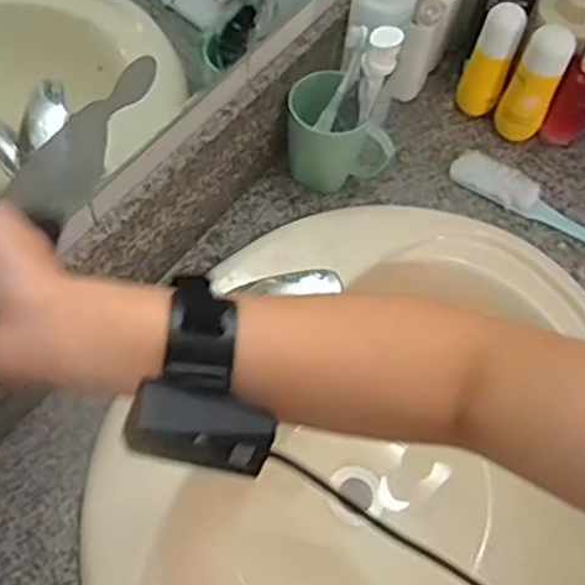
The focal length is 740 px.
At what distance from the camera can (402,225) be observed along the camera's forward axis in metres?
0.77

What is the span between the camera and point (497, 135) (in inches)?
33.30

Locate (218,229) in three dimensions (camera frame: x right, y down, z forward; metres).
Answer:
(-0.079, -0.069, 0.774)

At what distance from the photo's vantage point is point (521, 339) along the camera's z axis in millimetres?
381

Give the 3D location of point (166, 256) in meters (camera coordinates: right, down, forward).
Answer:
(-0.125, -0.038, 0.723)

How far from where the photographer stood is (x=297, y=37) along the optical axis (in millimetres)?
697

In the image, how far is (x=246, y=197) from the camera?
793 mm

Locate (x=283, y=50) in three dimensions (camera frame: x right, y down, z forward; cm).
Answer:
(-0.9, -23.7, 69.6)

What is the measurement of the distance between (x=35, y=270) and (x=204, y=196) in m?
0.33

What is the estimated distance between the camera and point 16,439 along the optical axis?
0.66 metres

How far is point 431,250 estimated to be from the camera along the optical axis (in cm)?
74.3

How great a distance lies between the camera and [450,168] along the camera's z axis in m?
0.82

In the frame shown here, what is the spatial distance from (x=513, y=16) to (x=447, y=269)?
265 mm

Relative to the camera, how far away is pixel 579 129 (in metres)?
0.84

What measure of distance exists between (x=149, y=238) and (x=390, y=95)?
0.36 meters
